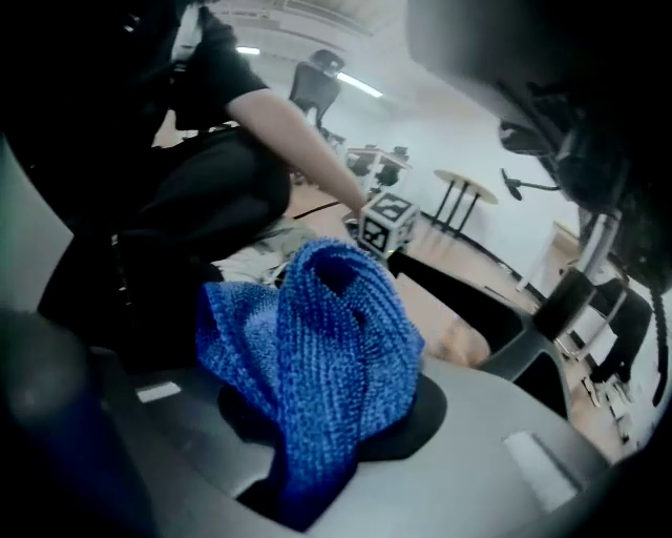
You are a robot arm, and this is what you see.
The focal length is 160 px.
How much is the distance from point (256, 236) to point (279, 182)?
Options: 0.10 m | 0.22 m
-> 0.10 m
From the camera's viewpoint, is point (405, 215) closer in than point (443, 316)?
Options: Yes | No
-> Yes
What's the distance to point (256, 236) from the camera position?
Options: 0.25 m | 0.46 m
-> 0.25 m
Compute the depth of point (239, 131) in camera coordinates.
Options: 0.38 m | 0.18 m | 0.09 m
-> 0.18 m
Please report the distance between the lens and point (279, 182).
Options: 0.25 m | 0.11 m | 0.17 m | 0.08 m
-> 0.25 m
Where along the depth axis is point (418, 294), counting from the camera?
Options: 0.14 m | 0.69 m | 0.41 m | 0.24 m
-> 0.41 m
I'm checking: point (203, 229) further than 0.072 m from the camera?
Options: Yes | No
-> Yes
